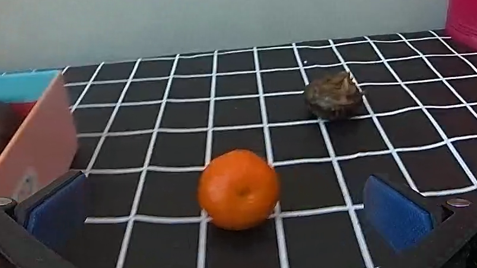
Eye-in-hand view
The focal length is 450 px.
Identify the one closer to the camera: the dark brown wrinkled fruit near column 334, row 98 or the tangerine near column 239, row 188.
The tangerine is nearer the lens.
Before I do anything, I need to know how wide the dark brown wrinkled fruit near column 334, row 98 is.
Just about 0.039 m.
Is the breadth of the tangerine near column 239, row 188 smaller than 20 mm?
no
